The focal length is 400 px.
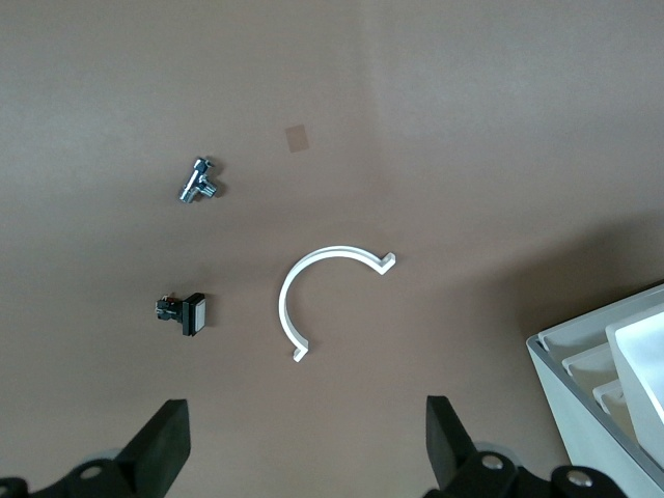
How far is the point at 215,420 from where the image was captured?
0.609m

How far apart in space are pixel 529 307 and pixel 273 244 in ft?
1.197

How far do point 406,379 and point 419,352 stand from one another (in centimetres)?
4.8

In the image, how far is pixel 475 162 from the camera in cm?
50.0

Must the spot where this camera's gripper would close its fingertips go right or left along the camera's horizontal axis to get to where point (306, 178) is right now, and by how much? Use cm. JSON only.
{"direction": "left", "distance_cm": 2.5}

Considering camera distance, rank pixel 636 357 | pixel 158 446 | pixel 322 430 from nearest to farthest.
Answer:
pixel 158 446, pixel 636 357, pixel 322 430

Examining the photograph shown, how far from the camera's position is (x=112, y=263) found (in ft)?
1.748

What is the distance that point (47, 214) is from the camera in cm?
51.2

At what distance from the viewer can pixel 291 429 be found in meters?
0.615

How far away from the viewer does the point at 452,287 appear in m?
0.549

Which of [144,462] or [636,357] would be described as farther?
[636,357]

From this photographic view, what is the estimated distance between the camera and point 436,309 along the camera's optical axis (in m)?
0.559

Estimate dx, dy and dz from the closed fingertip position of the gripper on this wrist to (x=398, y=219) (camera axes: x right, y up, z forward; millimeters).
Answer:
(93, 106, 356)

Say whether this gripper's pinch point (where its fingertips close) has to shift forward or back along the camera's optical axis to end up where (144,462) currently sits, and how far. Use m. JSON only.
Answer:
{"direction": "back", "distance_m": 0.048}

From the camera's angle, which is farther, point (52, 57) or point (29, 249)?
point (29, 249)

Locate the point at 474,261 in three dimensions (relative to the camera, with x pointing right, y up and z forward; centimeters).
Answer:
(18.7, -1.1, 53.9)

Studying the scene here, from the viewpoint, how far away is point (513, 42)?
46.0 centimetres

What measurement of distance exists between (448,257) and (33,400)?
2.101 feet

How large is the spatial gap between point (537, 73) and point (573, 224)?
7.77 inches

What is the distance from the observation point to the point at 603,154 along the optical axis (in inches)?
19.61

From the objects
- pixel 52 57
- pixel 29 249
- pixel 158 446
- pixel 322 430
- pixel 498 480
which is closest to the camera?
pixel 498 480

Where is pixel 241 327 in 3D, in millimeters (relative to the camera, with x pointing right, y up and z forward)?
(-132, -103, 563)

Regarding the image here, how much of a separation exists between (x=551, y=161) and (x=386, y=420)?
0.433 meters

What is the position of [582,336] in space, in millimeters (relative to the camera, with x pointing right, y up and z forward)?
(340, -114, 548)

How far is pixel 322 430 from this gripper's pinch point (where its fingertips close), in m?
0.498

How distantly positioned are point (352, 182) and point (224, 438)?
1.435 ft
